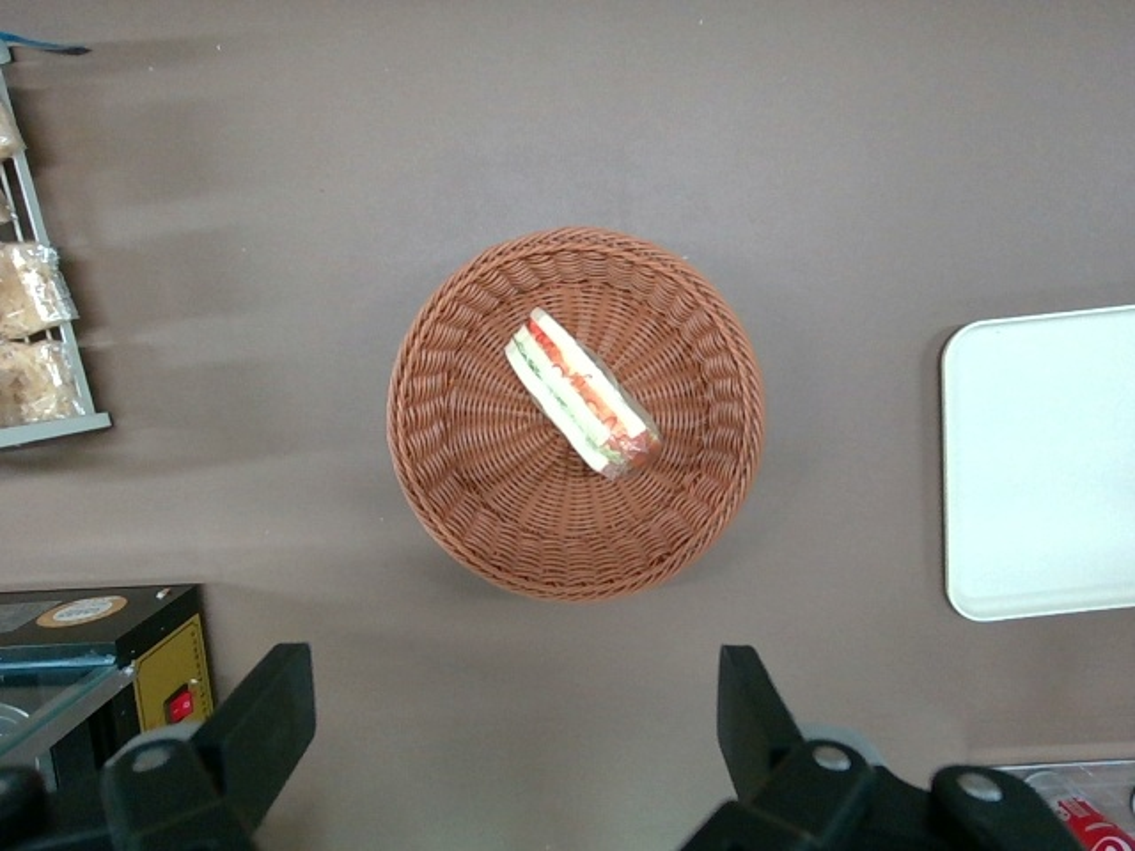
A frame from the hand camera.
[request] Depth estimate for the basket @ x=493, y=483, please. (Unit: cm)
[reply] 58.8 cm
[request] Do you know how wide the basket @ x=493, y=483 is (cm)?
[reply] 29.1 cm
